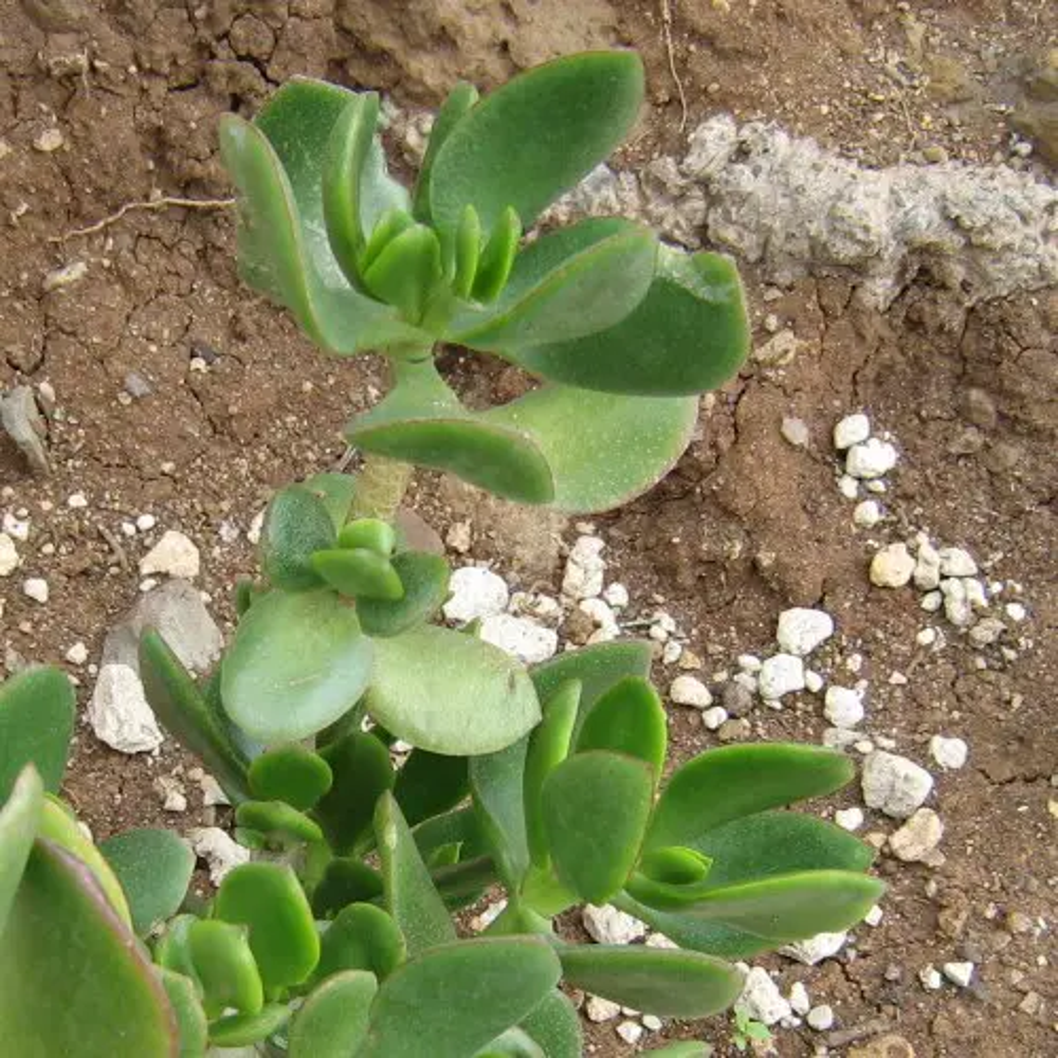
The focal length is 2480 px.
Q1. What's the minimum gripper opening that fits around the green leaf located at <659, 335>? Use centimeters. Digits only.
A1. 2.3

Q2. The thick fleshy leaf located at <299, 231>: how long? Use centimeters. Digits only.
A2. 4.1

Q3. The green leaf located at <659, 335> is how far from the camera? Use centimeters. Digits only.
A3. 39.0

